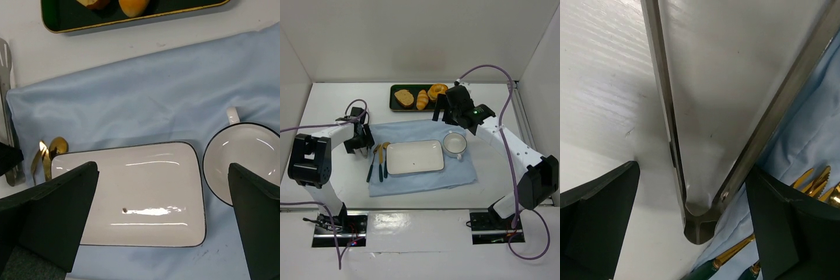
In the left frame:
Input: What direction, left or right, puts the gripper in line with the white rectangular plate @ (x=136, y=198)?
Output: Left
Input: To center the gripper on the white cup @ (x=250, y=160), go left or right?
Output: Right
Input: If the end effector travels 160 mm straight along where it's pointed, does it stop short of the white cup @ (x=250, y=160)? True or false?
Output: False
